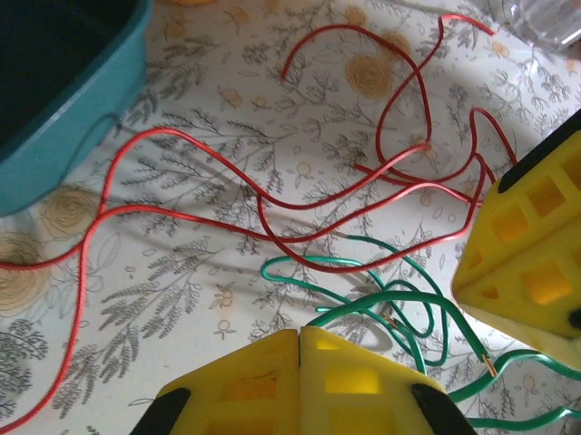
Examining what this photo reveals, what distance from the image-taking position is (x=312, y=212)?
0.225 m

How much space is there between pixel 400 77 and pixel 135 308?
0.245 meters

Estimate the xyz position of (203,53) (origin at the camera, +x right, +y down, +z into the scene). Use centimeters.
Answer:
(-6.1, -11.2, 23.9)

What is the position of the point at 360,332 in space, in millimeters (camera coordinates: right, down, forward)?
(40, 68, 211)

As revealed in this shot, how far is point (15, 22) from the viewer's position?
0.684ft

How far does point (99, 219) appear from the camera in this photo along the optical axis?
18.5cm

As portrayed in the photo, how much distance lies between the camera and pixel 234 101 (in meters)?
0.234

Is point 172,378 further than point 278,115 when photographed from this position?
No

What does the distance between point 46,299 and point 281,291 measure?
122mm

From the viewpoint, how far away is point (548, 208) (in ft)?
0.299

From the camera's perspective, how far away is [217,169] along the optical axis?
21.9 centimetres

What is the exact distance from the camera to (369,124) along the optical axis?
254 mm

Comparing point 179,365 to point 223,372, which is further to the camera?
point 179,365

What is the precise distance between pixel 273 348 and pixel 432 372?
17.4 centimetres

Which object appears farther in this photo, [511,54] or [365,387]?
[511,54]

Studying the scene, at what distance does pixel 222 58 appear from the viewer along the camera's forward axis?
241mm

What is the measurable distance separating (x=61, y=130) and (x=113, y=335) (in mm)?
103

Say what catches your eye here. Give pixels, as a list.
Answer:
- red cable (272, 199)
- green cable (379, 280)
